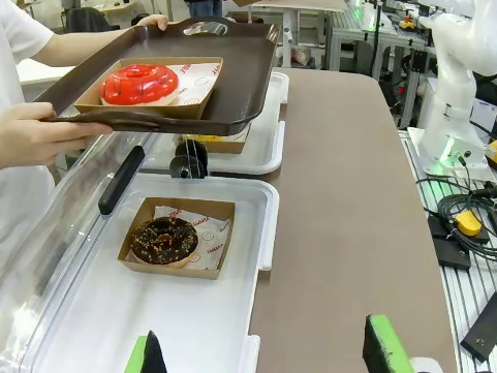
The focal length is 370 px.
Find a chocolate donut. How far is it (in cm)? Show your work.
Location: (165, 241)
Opposite edges: (132, 237), (196, 245)
Apparent span = √((196 - 132)² + (245 - 237)²) = 64 px
True span ≈ 9.3 cm
Depth = focal length · true span / apparent span = 370 · 9.3 / 64 = 53.8 cm
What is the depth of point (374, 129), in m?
0.767
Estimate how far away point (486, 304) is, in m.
0.596
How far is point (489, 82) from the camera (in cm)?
189.9
